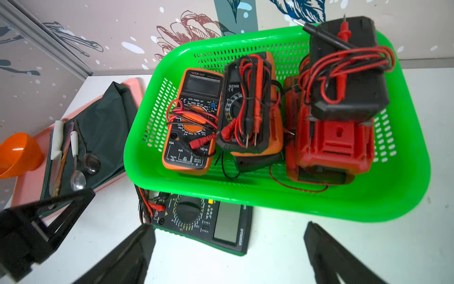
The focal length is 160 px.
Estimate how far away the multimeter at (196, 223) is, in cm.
26.9
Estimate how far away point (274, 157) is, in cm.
24.8
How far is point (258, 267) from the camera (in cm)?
23.4
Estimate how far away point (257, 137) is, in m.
0.18
